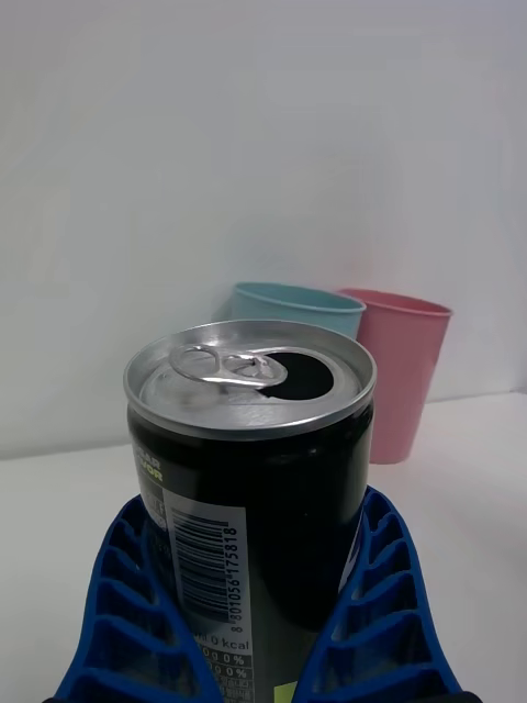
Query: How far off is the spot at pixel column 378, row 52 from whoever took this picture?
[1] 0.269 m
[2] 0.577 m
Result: [2]
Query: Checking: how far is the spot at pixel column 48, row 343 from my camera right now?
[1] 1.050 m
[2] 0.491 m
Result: [2]
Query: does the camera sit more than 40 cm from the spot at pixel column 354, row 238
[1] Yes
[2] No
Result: [1]
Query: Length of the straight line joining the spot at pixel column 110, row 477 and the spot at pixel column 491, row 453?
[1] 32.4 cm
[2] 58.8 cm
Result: [2]
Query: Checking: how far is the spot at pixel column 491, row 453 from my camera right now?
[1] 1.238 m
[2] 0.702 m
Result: [2]
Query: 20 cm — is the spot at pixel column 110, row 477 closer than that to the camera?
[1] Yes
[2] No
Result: [2]
